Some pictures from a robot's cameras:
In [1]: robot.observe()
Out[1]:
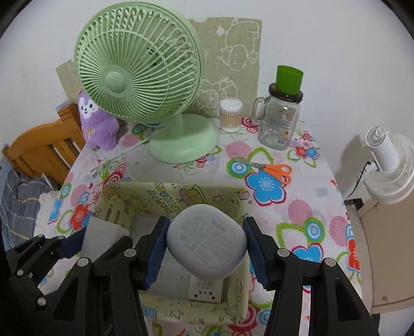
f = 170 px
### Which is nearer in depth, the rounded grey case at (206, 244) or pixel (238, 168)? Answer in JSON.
{"value": "rounded grey case at (206, 244)"}

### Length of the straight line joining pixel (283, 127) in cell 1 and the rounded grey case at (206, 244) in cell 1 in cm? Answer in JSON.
{"value_cm": 29.9}

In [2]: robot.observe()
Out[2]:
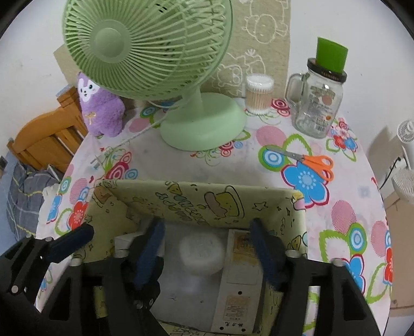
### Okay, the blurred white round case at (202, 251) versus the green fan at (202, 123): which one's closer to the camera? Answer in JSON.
{"value": "blurred white round case"}

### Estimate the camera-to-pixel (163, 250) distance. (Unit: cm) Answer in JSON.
{"value_cm": 18.3}

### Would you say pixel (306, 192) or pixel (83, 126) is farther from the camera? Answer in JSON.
{"value": "pixel (83, 126)"}

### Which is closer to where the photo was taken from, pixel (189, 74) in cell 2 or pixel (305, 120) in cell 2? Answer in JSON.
{"value": "pixel (189, 74) in cell 2"}

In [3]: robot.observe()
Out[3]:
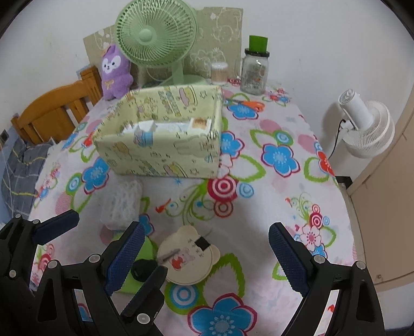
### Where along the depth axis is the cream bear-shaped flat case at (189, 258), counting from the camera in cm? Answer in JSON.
{"value_cm": 18.8}

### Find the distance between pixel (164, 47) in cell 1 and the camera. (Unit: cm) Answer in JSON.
{"value_cm": 14.8}

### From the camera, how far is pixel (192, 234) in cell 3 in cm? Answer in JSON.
{"value_cm": 21.0}

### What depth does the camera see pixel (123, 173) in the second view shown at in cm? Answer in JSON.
{"value_cm": 28.1}

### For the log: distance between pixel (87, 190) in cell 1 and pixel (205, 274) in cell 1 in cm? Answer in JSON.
{"value_cm": 38.1}

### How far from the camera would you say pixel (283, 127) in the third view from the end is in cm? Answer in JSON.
{"value_cm": 31.1}

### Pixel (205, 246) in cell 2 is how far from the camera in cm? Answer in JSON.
{"value_cm": 18.3}

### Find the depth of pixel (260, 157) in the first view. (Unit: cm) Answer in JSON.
{"value_cm": 35.3}

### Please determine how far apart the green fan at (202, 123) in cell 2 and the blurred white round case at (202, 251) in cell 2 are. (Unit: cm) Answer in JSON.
{"value_cm": 21.4}

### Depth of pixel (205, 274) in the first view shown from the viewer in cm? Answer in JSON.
{"value_cm": 8.4}

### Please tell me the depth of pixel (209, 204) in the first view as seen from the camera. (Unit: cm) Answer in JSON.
{"value_cm": 21.3}

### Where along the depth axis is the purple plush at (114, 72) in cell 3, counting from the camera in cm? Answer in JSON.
{"value_cm": 43.3}

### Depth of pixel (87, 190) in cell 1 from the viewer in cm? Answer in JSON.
{"value_cm": 32.7}

